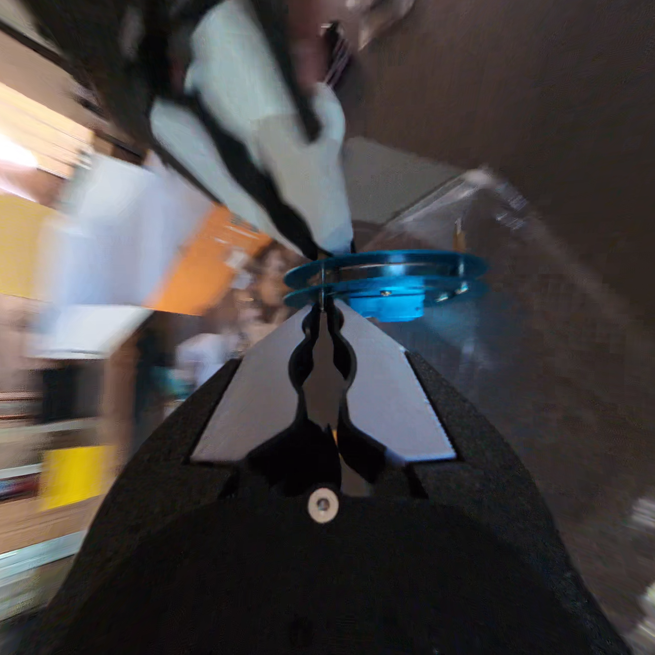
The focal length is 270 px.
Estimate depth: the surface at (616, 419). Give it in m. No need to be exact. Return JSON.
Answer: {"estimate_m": 0.14}
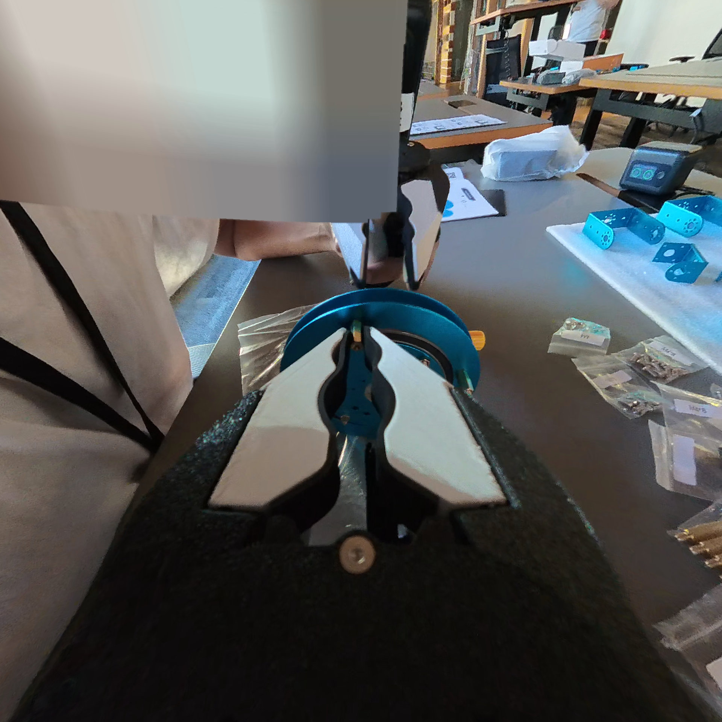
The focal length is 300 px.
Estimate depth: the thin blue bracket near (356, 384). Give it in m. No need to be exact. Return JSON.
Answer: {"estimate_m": 0.17}
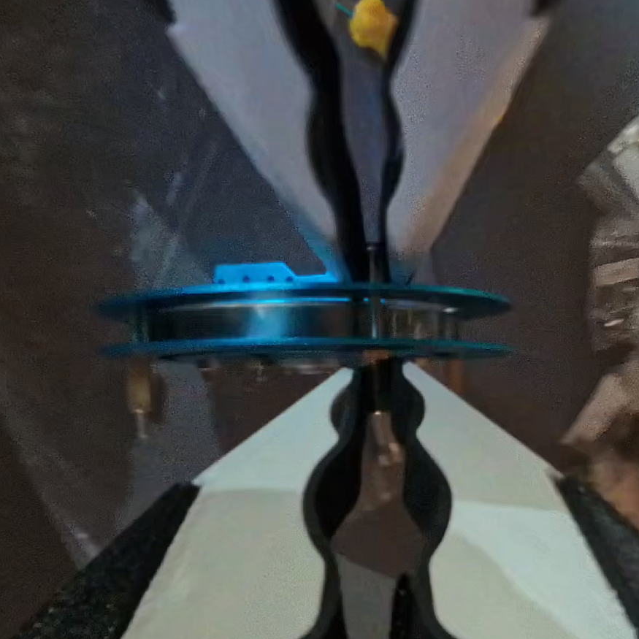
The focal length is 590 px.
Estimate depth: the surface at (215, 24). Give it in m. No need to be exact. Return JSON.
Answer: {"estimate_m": 0.11}
